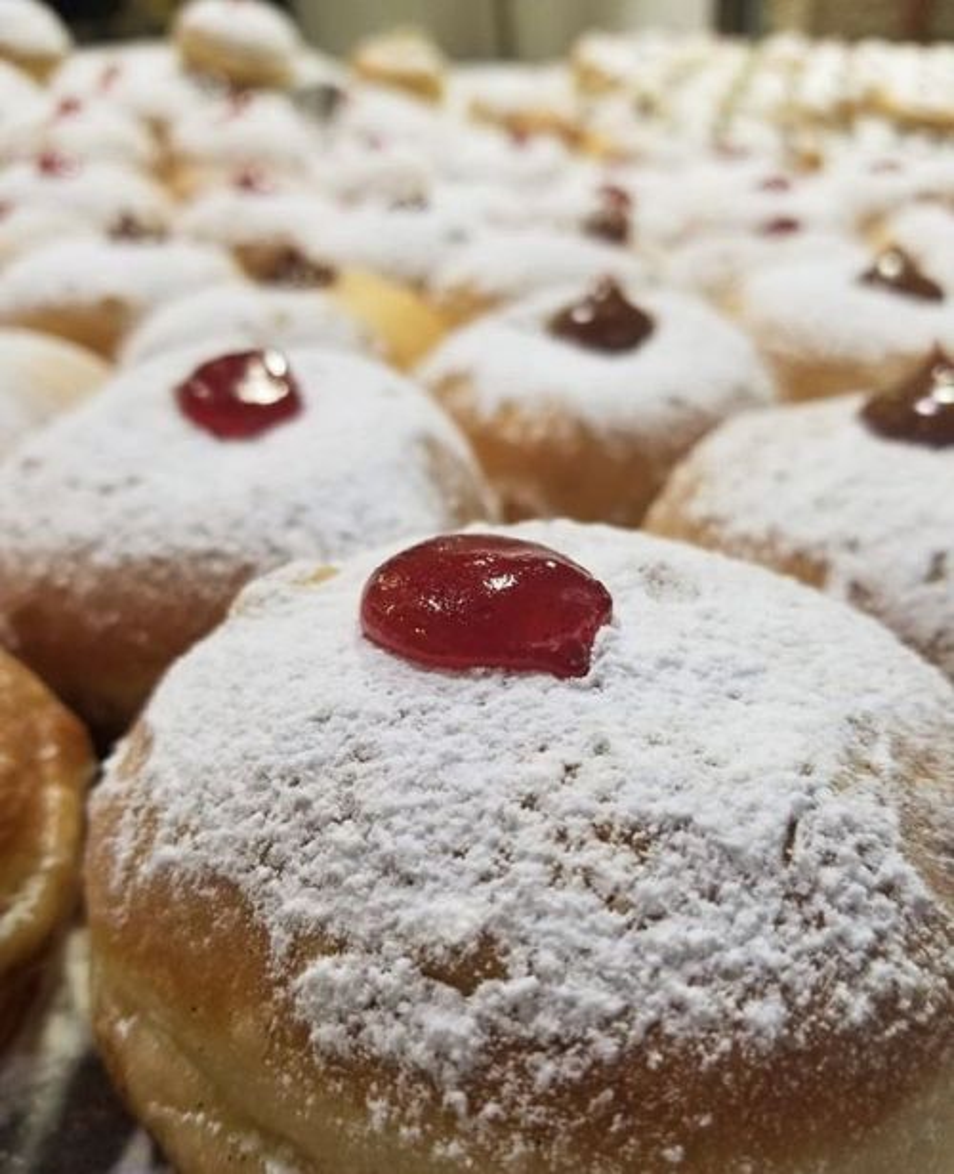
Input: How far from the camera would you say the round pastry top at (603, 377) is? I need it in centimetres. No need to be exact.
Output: About 52 cm from the camera.
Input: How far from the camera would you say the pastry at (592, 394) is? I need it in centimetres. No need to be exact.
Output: About 52 cm from the camera.
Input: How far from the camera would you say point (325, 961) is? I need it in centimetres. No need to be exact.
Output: About 34 cm from the camera.
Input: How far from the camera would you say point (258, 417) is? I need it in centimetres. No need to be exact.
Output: About 46 cm from the camera.
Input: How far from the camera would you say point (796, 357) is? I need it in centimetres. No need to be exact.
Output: About 57 cm from the camera.
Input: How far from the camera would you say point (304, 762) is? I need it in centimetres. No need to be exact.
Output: About 36 cm from the camera.
